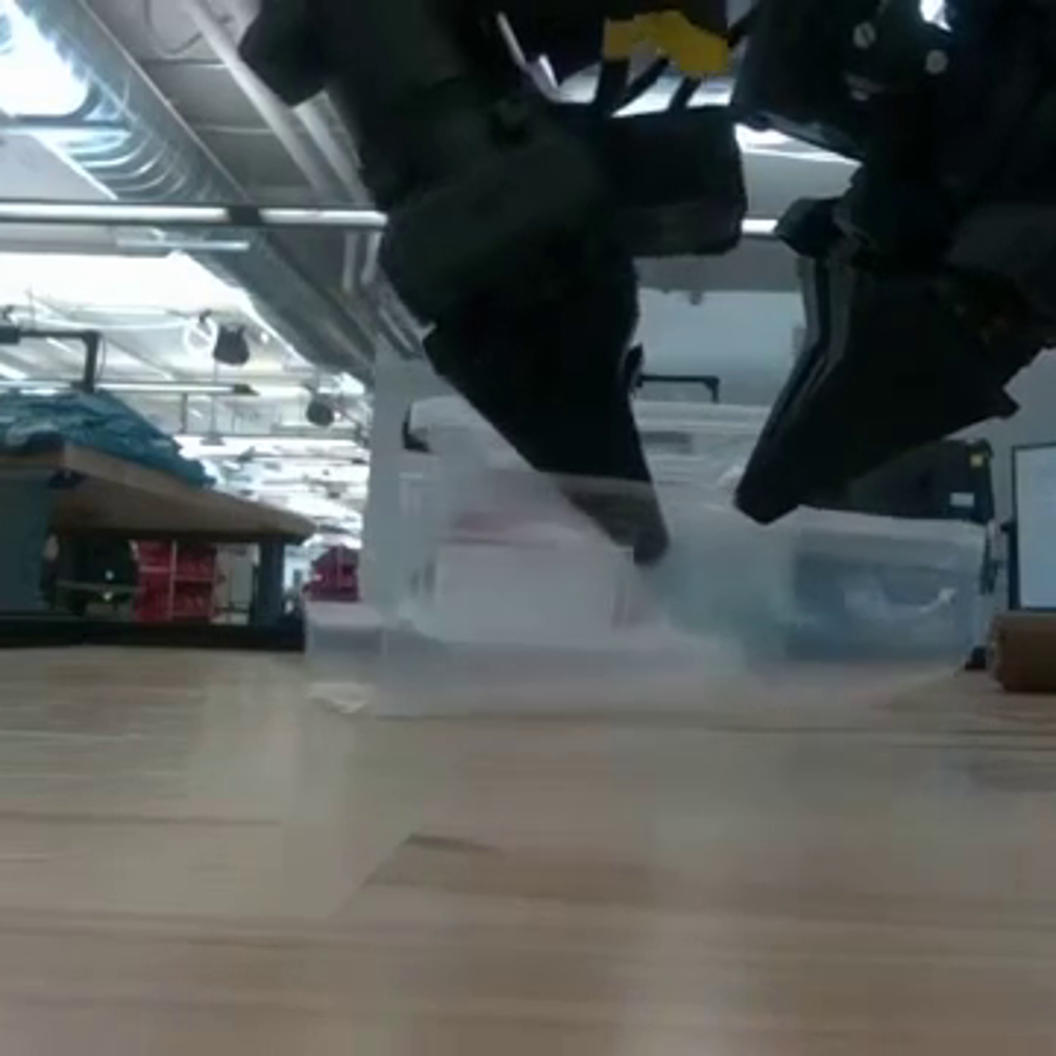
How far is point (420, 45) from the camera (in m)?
0.294
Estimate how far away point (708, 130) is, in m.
0.292
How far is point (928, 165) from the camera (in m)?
0.241
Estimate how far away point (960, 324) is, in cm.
24.3
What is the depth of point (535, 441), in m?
0.280
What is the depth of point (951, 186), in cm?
23.9
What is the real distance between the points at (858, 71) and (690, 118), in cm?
8.5
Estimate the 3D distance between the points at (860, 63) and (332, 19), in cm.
17.6
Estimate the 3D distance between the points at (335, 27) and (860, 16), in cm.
17.3
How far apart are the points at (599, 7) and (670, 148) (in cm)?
5.4
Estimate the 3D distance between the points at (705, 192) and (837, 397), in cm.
7.7
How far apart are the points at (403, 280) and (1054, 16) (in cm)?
17.8
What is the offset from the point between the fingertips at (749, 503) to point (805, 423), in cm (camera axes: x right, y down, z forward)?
1.3, -2.2, -2.1
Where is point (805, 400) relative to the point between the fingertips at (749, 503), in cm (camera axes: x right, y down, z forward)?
1.3, -2.9, -2.1
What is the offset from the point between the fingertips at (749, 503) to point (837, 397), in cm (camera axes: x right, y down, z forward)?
2.1, -2.9, -2.4
